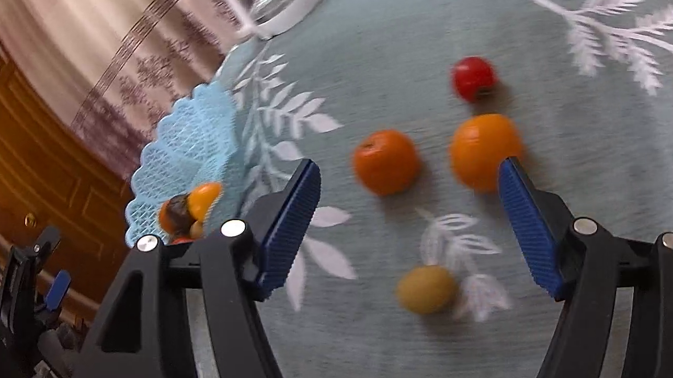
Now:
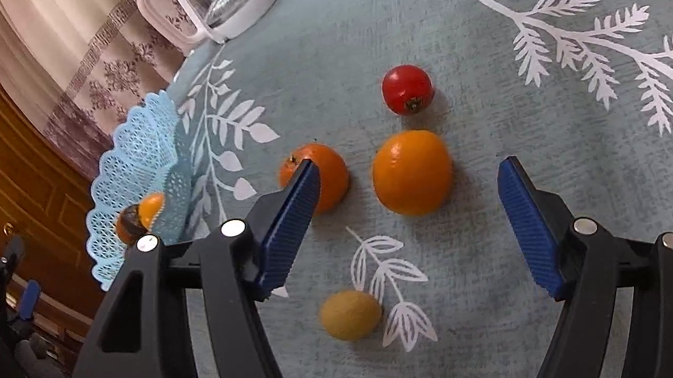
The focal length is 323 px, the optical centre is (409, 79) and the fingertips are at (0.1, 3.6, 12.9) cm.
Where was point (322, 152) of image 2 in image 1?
[391, 139]
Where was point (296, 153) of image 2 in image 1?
[366, 140]
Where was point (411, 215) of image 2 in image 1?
[487, 192]
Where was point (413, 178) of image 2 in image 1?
[487, 158]
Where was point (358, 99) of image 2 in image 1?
[423, 89]
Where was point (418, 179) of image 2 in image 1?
[492, 159]
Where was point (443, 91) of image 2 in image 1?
[507, 81]
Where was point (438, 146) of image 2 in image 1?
[508, 128]
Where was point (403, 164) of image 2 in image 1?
[481, 145]
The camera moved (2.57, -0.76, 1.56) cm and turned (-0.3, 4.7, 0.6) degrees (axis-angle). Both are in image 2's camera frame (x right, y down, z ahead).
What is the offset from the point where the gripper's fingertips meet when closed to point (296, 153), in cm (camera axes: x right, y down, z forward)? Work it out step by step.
In image 1: (366, 140)
Lens distortion: too large to triangulate
Depth ≈ 17.0 cm
Right of the camera ≈ -6.3 cm
Down from the camera ≈ 4.2 cm
Offset = (right, down, depth) - fingertips = (-6.3, 4.2, 17.0) - (0.1, 3.6, 12.9) = (-6.4, 0.6, 4.1) cm
Between the fingers? no
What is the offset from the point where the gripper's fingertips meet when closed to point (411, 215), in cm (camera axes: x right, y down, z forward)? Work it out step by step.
In image 1: (487, 192)
Lens distortion: too large to triangulate
Depth ≈ 14.0 cm
Right of the camera ≈ 0.1 cm
Down from the camera ≈ 6.3 cm
Offset = (right, down, depth) - fingertips = (0.1, 6.3, 14.0) - (0.1, 3.6, 12.9) = (0.0, 2.7, 1.1) cm
Between the fingers? no
